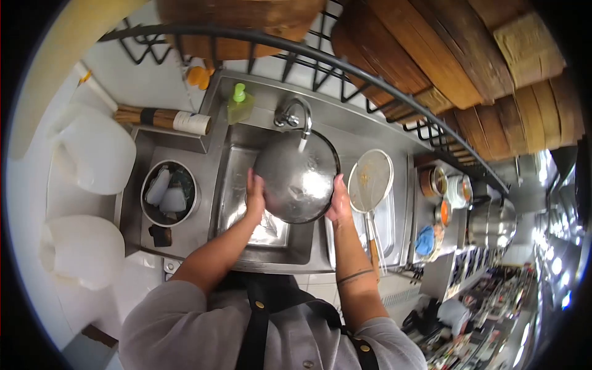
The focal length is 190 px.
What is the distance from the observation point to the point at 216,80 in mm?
460

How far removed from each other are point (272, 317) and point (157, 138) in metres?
0.620

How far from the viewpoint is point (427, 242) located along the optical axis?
0.757 metres

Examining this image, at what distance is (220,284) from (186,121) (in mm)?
436

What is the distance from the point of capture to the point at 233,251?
42.5cm

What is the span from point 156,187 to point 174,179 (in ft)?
0.310

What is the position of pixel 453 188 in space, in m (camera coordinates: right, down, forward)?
(0.913, 0.036, 0.862)

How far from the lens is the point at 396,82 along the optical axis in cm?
11.5

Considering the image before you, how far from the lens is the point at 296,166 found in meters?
0.489

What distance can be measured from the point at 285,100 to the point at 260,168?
24.7 cm

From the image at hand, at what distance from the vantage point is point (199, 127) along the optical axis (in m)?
0.389

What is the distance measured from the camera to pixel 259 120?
65.2 centimetres

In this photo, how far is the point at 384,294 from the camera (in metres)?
1.775

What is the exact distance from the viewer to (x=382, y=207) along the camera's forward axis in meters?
0.790

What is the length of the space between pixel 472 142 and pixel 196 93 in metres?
0.537

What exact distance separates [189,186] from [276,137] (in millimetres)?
325

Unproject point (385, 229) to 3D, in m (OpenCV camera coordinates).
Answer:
(0.381, 0.211, 0.774)

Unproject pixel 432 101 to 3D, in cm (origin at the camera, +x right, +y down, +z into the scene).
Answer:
(10.3, -6.3, 11.2)
